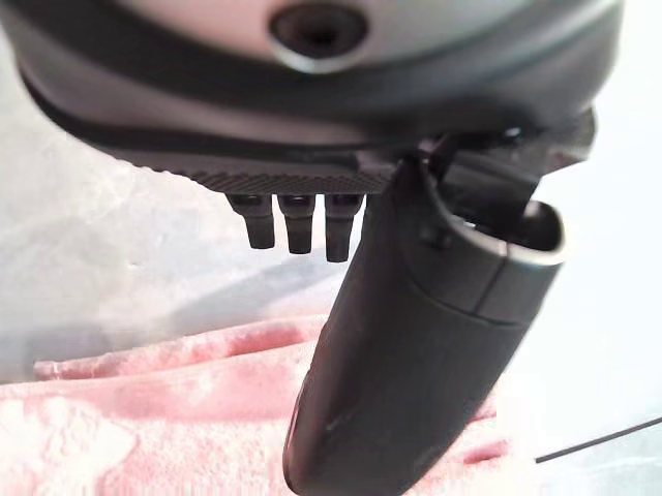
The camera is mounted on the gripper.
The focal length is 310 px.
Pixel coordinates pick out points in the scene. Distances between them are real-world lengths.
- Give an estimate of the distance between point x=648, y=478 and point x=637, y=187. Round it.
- roughly 30 centimeters
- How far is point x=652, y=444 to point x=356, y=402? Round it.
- roughly 43 centimeters
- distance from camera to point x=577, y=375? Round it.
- roughly 29 centimeters
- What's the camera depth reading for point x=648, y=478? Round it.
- roughly 31 centimeters
